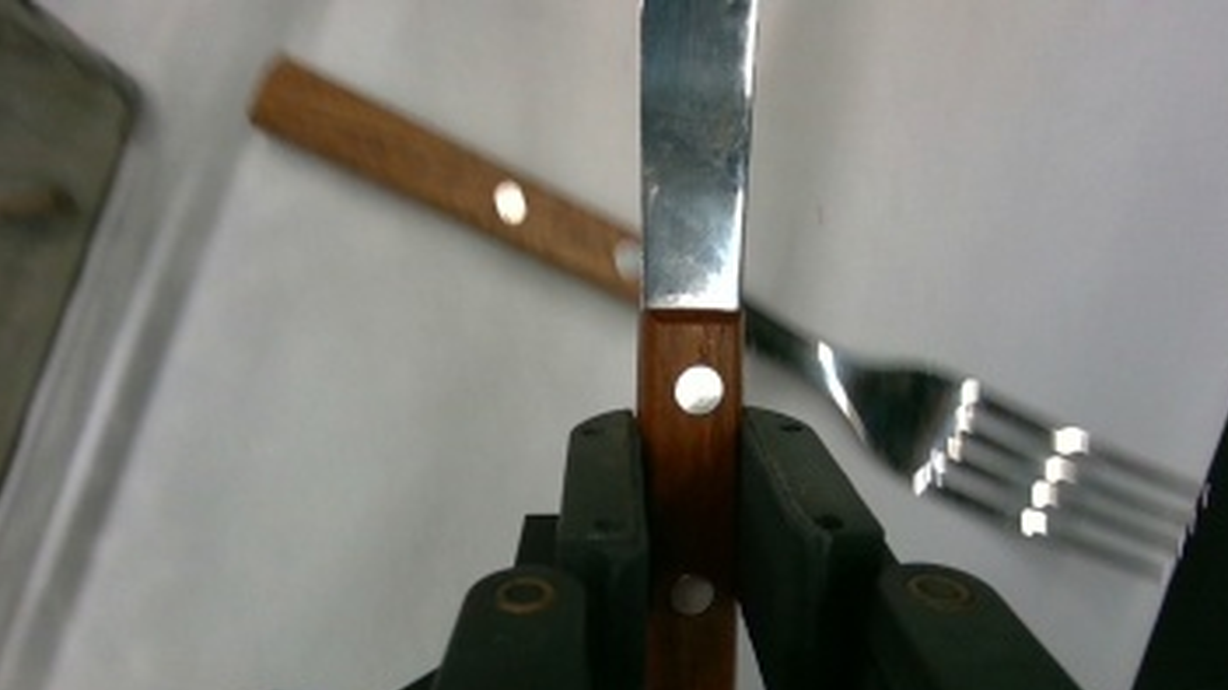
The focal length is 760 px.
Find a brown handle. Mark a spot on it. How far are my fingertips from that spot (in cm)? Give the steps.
Where the fingertips would meet: at (687, 471), depth ≈ 11.4 cm
Brown handle: at (309, 113), depth ≈ 15.6 cm
Forward = object depth - fingertip depth = 15.6 - 11.4 = 4.2 cm
Right of the fingertips ≈ -7.4 cm
Down from the fingertips ≈ -7.1 cm
Straight-line distance = √(forward² + right² + down²) = √(4.2² + (-7.4)² + (-7.1)²) = 11.1 cm
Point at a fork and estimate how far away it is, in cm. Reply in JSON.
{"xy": [981, 453], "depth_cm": 15.5}
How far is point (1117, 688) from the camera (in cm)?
15.3
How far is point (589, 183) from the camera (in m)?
0.163
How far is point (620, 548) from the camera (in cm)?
7.2
